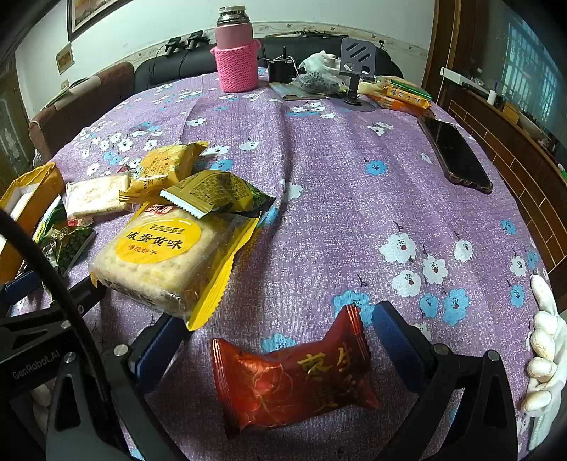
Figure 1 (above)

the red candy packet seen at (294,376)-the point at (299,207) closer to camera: The red candy packet seen at (294,376)
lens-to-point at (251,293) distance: 116 mm
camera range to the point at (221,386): 75 mm
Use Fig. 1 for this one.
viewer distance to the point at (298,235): 140 mm
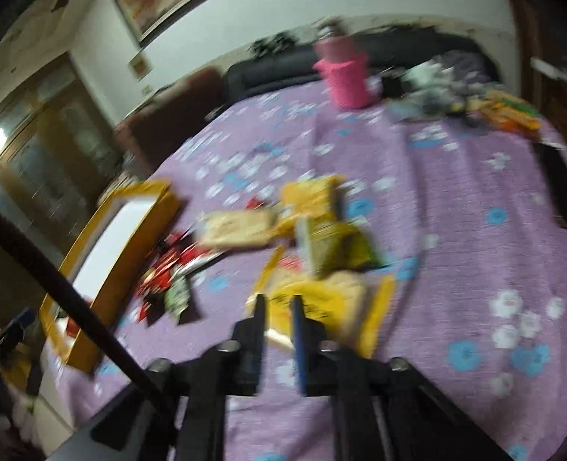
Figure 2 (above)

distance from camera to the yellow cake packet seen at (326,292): 145 mm
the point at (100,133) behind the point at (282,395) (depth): 2013 mm
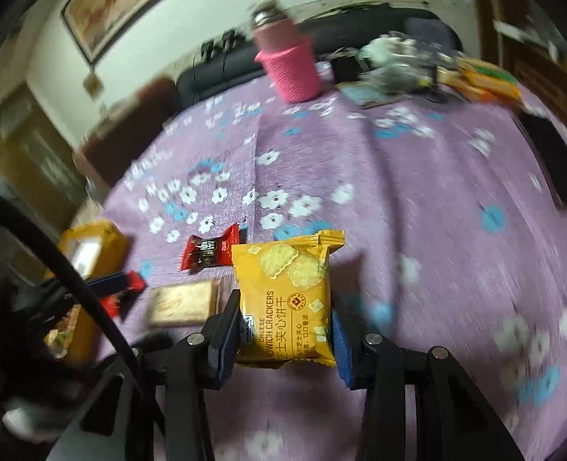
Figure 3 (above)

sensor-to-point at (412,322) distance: 111 mm
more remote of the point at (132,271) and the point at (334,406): The point at (132,271)
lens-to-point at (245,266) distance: 113 mm
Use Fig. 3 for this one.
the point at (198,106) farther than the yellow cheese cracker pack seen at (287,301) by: 469 mm
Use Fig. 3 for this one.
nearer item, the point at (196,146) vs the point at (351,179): The point at (351,179)
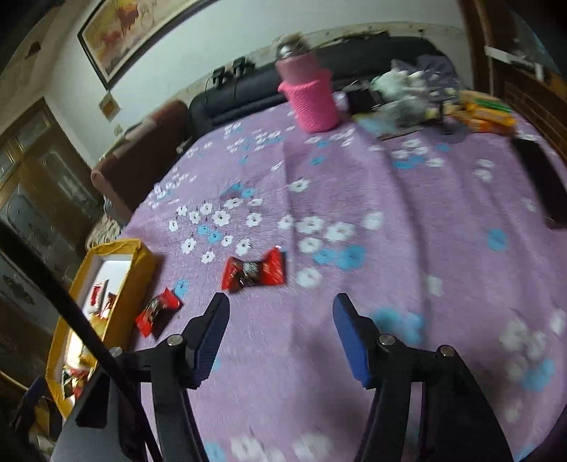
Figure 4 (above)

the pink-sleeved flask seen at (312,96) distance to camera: 285 mm
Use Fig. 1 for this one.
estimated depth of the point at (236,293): 116 mm
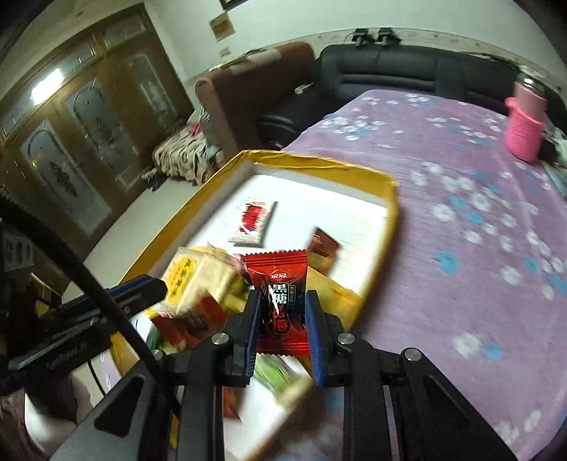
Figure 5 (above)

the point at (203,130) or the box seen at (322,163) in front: The box seen at (322,163)
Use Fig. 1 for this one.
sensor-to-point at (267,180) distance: 168 mm
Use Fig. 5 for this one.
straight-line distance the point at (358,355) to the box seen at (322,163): 226 mm
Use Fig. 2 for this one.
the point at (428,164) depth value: 213 mm
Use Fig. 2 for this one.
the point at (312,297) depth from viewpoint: 147 mm
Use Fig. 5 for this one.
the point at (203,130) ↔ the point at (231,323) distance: 1392 mm
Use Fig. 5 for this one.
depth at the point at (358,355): 65 mm
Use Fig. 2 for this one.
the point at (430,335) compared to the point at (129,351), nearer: The point at (430,335)
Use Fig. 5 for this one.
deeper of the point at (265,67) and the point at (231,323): The point at (265,67)
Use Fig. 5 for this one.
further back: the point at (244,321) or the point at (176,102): The point at (176,102)
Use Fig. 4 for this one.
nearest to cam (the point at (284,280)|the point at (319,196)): The point at (284,280)
